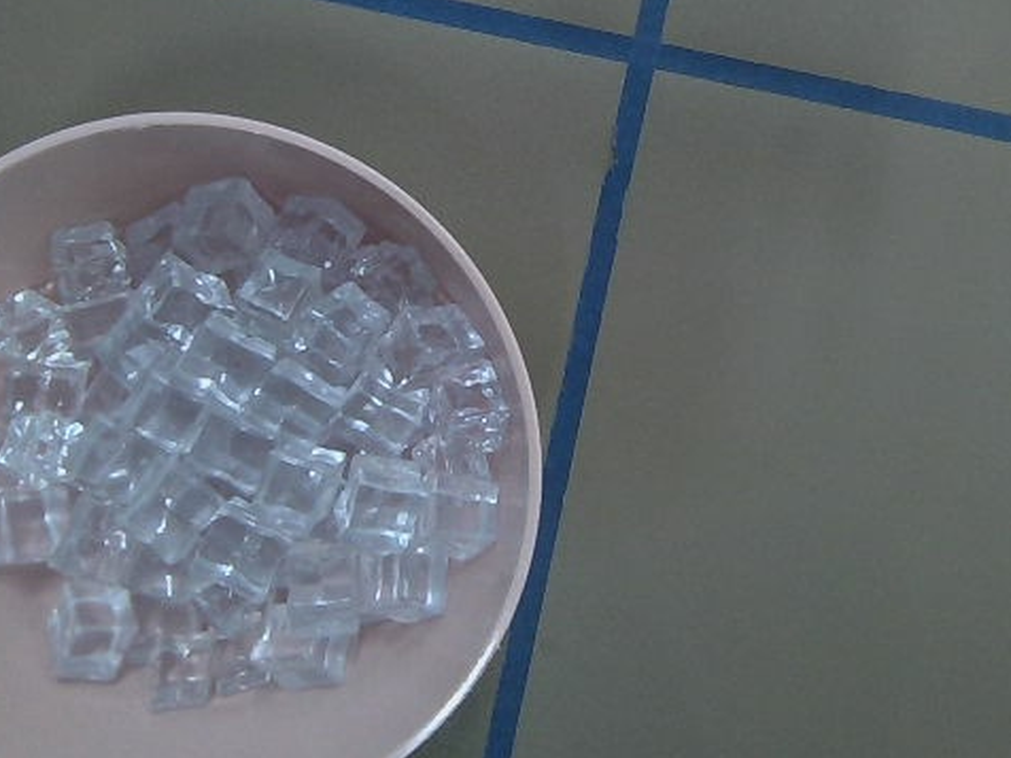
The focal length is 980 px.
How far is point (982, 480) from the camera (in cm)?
37.3
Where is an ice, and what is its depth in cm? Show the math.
Pixel: (94, 616)
Edge pixels: (92, 582), (92, 680)
Apparent size = 680 - 582 = 98 px
True size ≈ 3.1 cm
Depth = focal length · true size / apparent size = 980 · 3.1 / 98 = 31.0 cm
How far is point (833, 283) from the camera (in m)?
0.371
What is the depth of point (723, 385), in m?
0.371
